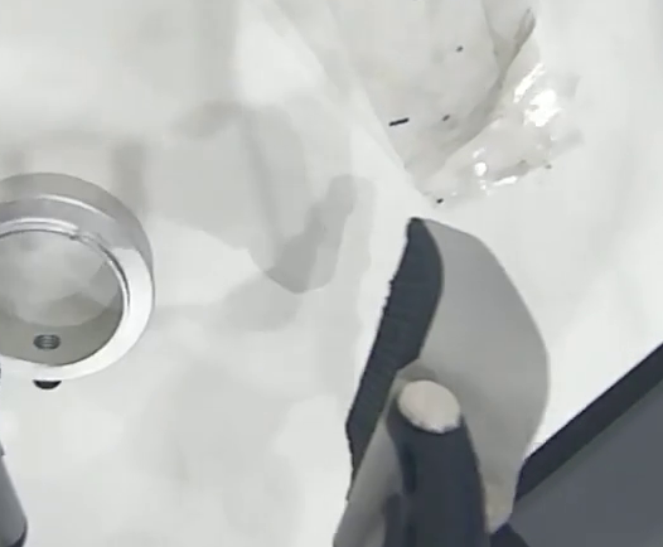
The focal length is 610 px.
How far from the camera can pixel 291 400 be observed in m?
0.17

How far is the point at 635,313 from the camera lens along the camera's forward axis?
18.9cm

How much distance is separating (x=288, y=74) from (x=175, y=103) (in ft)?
0.08

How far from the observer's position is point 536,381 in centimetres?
9.4

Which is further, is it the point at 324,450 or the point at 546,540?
the point at 546,540

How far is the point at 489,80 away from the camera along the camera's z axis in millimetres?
137

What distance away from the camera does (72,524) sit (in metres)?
0.18

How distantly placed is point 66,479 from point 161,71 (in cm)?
12.6

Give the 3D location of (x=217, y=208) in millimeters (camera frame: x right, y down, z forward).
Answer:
(-28, -15, 138)

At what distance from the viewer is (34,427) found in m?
0.16

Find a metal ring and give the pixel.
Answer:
(53, 281)

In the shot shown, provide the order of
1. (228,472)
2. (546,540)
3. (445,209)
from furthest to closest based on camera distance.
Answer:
1. (546,540)
2. (228,472)
3. (445,209)

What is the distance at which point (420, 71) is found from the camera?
0.13m

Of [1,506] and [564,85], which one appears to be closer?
[1,506]

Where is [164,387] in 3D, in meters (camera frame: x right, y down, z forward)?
(-0.047, 0.032, 0.161)

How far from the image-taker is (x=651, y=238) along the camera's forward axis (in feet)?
0.57

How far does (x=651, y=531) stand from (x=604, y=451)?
149 mm

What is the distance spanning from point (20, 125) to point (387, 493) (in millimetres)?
101
